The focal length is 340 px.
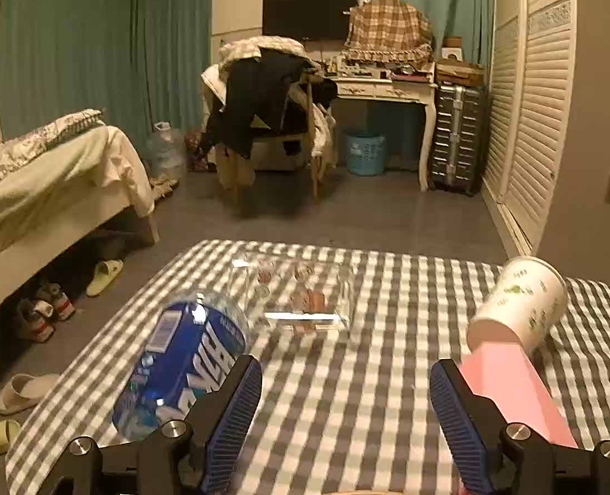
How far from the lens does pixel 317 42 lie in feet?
7.297

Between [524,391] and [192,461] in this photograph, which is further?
[524,391]

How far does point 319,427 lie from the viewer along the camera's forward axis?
199 mm

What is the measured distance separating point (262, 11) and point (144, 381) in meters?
2.849

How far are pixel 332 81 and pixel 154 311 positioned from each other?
5.600 ft

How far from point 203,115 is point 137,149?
0.840 meters

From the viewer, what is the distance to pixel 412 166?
233.7cm

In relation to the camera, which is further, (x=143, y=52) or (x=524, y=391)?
(x=143, y=52)

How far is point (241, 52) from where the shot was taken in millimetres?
1316

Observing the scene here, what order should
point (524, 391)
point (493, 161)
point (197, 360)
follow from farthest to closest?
point (493, 161), point (197, 360), point (524, 391)

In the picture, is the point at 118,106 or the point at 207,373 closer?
the point at 207,373

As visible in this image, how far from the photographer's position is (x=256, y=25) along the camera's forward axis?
7.651 ft

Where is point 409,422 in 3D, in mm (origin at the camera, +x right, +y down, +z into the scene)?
(67, 115, 195)

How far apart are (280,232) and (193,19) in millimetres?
2405

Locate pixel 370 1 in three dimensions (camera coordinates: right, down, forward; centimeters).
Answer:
(39.6, -177.4, 194.5)

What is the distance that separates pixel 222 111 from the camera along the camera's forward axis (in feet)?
4.985

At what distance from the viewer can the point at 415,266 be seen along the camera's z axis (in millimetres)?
358

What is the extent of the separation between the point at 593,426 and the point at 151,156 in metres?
2.830

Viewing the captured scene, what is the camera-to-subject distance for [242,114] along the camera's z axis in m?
1.412

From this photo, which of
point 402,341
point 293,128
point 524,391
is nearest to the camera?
point 524,391

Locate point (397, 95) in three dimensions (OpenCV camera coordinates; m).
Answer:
(0.538, -0.936, 1.879)

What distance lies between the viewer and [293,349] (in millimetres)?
266

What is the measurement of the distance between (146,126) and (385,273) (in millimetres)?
3607
